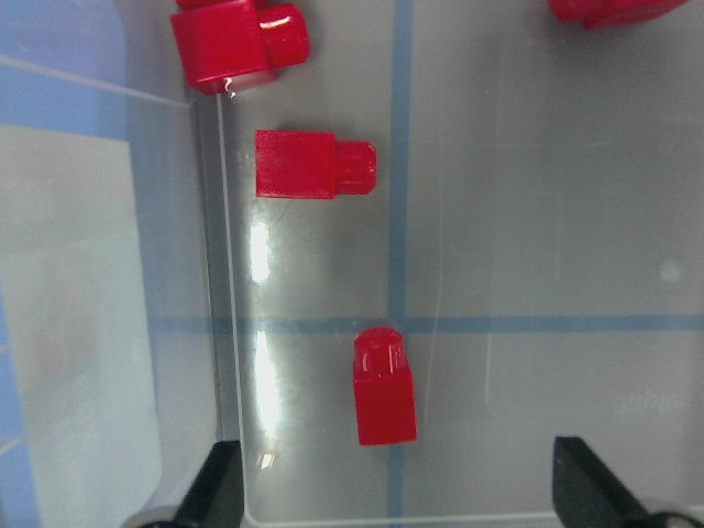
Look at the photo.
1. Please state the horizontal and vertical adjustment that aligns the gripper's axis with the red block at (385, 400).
Right: 0.2 centimetres and down: 2.2 centimetres.
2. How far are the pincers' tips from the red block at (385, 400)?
Roughly 10.0 centimetres.
